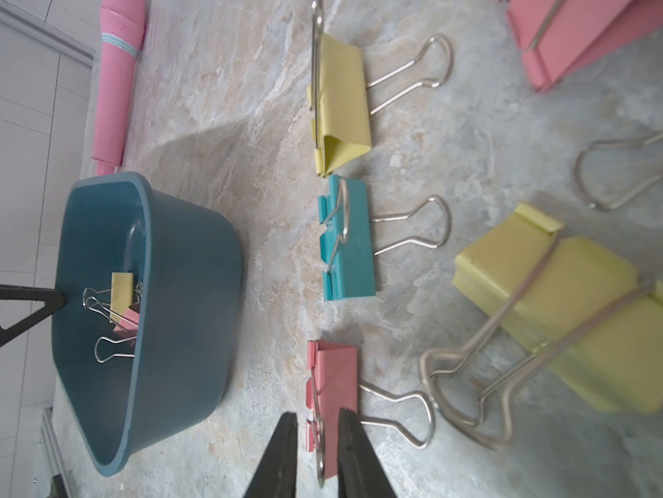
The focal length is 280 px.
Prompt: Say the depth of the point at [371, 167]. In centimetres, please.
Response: 13.9 centimetres

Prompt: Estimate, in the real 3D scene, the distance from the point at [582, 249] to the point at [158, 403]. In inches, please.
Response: 7.5 inches

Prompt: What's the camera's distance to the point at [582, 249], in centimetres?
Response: 8.5 centimetres

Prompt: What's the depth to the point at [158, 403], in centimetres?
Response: 14.1 centimetres

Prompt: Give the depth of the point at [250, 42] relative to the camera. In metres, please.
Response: 0.214 metres

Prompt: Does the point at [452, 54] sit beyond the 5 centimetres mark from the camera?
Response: Yes

